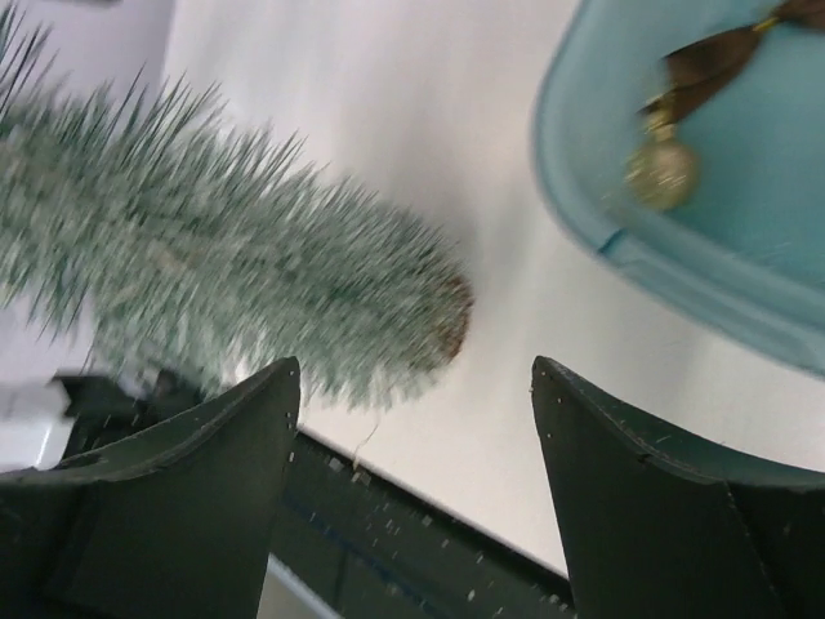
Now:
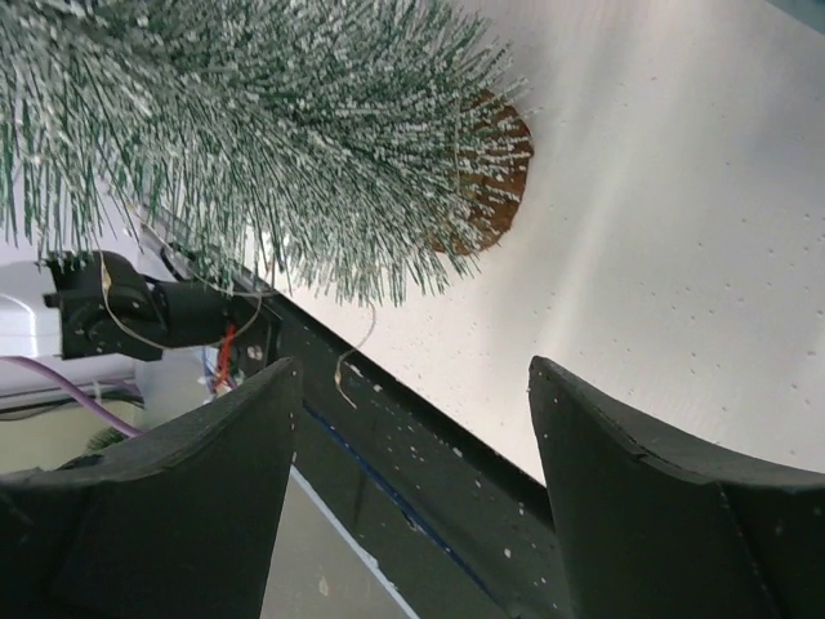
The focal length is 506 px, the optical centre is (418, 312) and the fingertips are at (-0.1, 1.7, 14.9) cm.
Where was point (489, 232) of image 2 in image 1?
[449, 354]
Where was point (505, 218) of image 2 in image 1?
[458, 345]
